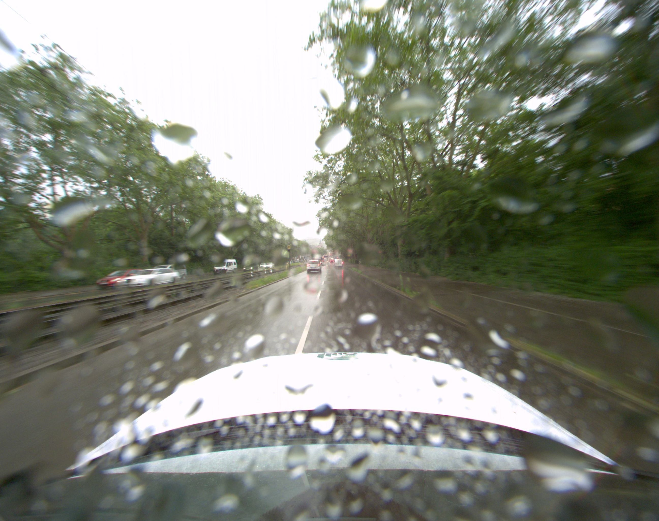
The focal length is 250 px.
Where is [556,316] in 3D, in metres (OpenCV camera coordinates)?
(4.88, 1.25, 5.41)

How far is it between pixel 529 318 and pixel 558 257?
4.13m

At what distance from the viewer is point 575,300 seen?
6.94 m

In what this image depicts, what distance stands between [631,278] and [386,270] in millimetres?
20759

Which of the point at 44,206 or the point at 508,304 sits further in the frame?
the point at 44,206

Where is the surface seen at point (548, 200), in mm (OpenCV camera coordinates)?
(7124, -1908, 8195)

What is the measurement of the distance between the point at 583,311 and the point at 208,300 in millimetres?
11507

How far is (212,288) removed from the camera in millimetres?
15007

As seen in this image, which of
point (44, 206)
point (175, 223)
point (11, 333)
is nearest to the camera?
point (11, 333)

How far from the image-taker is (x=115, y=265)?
26.9 meters

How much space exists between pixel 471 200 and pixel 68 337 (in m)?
14.8

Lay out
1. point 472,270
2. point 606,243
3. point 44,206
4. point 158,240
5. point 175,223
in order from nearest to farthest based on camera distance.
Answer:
point 606,243, point 472,270, point 44,206, point 158,240, point 175,223

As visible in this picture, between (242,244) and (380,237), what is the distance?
49.9m

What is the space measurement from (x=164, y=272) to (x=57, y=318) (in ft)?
47.9

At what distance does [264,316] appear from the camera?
6822 mm

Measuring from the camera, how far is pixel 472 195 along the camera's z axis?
12395 mm

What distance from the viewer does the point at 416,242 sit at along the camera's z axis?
66.5ft

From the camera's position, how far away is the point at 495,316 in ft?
19.2

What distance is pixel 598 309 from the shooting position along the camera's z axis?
577 centimetres

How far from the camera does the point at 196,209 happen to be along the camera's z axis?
31.8 m

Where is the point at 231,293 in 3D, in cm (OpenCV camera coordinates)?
(-499, 164, 1194)

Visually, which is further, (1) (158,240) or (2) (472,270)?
(1) (158,240)

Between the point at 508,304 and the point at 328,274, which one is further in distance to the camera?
the point at 328,274
